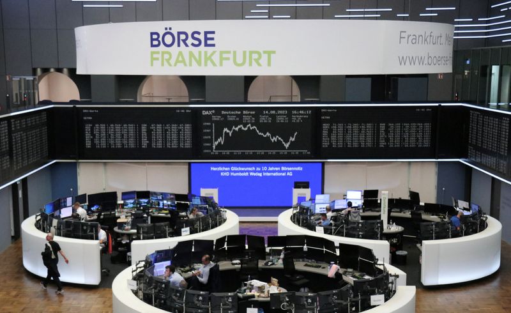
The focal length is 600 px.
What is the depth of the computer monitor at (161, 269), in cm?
1044.5
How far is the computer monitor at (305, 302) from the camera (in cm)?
893.8
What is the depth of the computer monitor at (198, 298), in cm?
890.6
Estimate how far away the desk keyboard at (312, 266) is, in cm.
1173.8
